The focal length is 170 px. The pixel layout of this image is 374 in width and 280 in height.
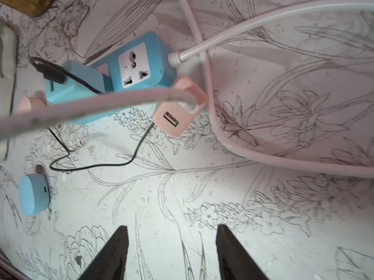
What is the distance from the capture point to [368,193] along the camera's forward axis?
0.435 ft

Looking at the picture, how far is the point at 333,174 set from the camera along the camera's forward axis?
0.439 ft

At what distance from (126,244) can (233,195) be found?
10.4 cm

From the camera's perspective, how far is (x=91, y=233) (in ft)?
0.730

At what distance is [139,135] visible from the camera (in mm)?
196

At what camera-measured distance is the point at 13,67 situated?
283 mm

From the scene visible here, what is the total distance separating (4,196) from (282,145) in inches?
18.92

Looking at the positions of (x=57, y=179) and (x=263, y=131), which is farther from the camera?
(x=57, y=179)

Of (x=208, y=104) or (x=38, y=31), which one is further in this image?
(x=38, y=31)

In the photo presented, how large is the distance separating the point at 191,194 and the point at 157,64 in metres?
0.124

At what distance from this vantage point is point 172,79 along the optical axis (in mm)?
171

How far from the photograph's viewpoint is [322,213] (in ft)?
0.461

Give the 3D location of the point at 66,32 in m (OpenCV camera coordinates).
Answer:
(-0.184, -0.153, 0.240)

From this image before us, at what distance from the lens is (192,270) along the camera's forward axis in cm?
17.5

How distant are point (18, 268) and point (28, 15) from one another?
1.398 feet

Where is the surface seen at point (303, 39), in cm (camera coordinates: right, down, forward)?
(9.3, -7.6, 14.5)

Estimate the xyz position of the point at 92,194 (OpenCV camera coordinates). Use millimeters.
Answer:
(-130, 70, 221)

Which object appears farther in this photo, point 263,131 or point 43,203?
point 43,203

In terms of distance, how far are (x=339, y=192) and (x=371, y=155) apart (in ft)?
0.104

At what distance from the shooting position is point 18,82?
28.6 centimetres

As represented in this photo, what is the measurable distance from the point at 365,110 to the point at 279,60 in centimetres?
6.8

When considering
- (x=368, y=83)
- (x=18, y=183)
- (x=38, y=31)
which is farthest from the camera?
(x=18, y=183)

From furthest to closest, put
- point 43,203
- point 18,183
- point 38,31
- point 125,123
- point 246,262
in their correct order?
point 18,183 → point 38,31 → point 43,203 → point 125,123 → point 246,262
